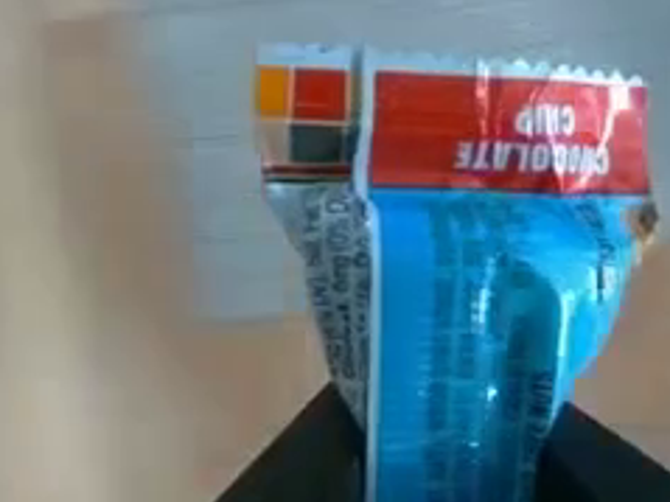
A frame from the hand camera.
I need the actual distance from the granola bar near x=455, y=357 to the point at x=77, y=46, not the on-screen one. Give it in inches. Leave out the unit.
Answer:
6.0
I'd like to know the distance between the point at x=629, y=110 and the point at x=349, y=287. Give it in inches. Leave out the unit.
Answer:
1.3
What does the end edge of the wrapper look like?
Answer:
It has a jagged, zigzag edge.
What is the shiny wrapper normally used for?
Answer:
It is used to package a snack and keep it fresh.
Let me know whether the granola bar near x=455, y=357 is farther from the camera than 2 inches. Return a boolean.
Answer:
True
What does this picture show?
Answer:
A crinkled blue and red snack wrapper is held between dark gripper fingers above a blurry tan and pale grey surface.
